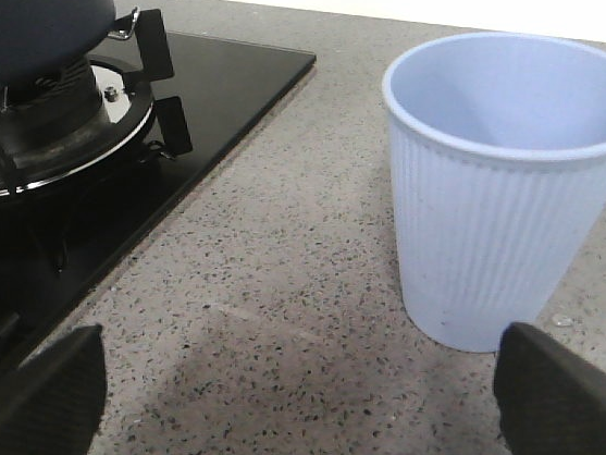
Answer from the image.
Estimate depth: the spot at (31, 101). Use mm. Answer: 323 mm
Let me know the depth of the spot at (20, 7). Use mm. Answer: 268 mm
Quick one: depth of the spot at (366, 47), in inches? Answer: 17.8 in
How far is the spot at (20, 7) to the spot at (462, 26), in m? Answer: 0.352 m
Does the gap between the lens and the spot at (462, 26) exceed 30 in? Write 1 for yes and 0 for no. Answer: 0
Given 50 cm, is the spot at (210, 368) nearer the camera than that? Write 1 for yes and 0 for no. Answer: 1
